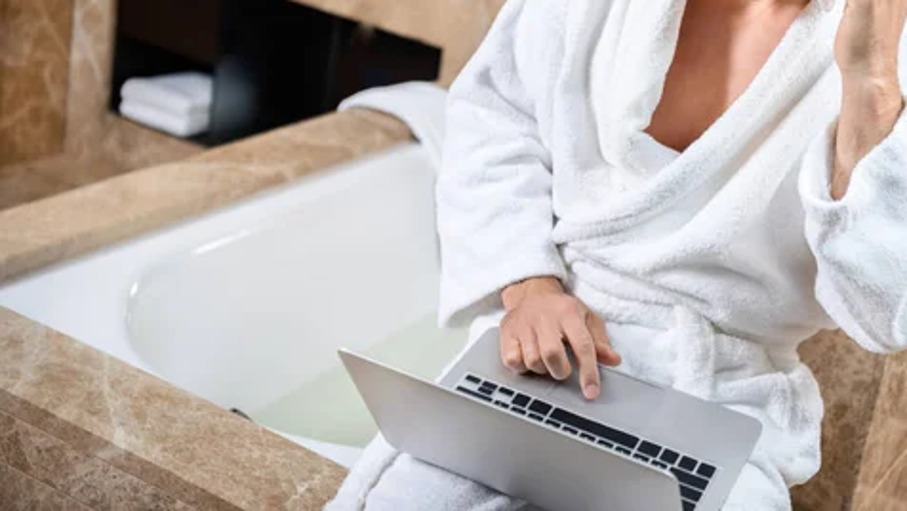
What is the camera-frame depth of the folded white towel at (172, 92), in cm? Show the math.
Edge pixels: (120, 92), (213, 92)
True size across the view ~ 21.4 cm
Size in pixels = 213 - 120 = 93 px
Focal length ~ 1360 px
Depth = focal length * true size / size in pixels = 1360 * 21.4 / 93 = 312.9 cm
